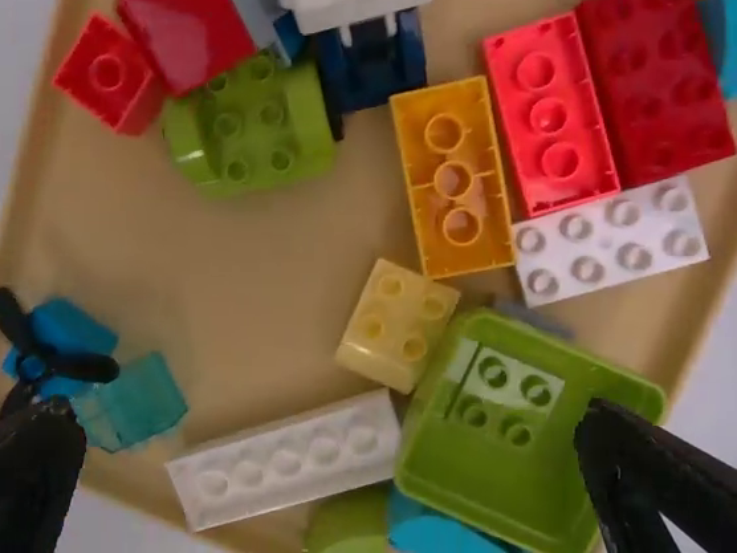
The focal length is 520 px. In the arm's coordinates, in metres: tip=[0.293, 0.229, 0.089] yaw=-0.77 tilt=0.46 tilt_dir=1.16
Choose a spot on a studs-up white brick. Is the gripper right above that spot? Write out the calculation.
Studs-up white brick: pixel (638, 234)
Where the gripper would land: (370, 326)
Gap right in the image ≈ 0.096 m
Gap up in the image ≈ 0.033 m
Image right, in the arm's axes = (cos(yaw), sin(yaw)) = (cos(-0.77), sin(-0.77)) = (0.718, -0.696)
Image up, in the arm's axes = (-sin(yaw), cos(yaw)) = (0.696, 0.718)
Move = gap right * image right + gap up * image up = 0.096 * (0.718, -0.696) + 0.033 * (0.696, 0.718) = (0.092, -0.043) m
New position = tip + move = (0.293, 0.229) + (0.092, -0.043) = (0.385, 0.186) m
Distance to move = sqrt(0.092^2 + (-0.043)^2) = 0.102 m
Lined up (within 0.02 m)? 0.102 >= 0.02, so no
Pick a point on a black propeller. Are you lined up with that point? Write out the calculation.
Black propeller: pixel (90, 368)
Where the gripper would land: (370, 326)
Gap right in the image ≈ -0.108 m
Gap up in the image ≈ -0.018 m
Image right, in the arm's axes = (cos(yaw), sin(yaw)) = (cos(-0.77), sin(-0.77)) = (0.718, -0.696)
Image up, in the arm's axes = (-sin(yaw), cos(yaw)) = (0.696, 0.718)
Move = gap right * image right + gap up * image up = -0.108 * (0.718, -0.696) + (-0.018) * (0.696, 0.718) = (-0.090, 0.062) m
New position = tip + move = (0.293, 0.229) + (-0.090, 0.062) = (0.203, 0.291) m
Distance to move = sqrt((-0.090)^2 + 0.062^2) = 0.109 m
Lined up (within 0.02 m)? 0.109 >= 0.02, so no
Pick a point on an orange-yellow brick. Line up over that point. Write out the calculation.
Orange-yellow brick: pixel (443, 122)
Where the gripper would land: (370, 326)
Gap right in the image ≈ 0.026 m
Gap up in the image ≈ 0.072 m
Image right, in the arm's axes = (cos(yaw), sin(yaw)) = (cos(-0.77), sin(-0.77)) = (0.718, -0.696)
Image up, in the arm's axes = (-sin(yaw), cos(yaw)) = (0.696, 0.718)
Move = gap right * image right + gap up * image up = 0.026 * (0.718, -0.696) + 0.072 * (0.696, 0.718) = (0.069, 0.034) m
New position = tip + move = (0.293, 0.229) + (0.069, 0.034) = (0.362, 0.263) m
Distance to move = sqrt(0.069^2 + 0.034^2) = 0.077 m
Lined up already (within 0.02 m)? 0.077 >= 0.02, so no
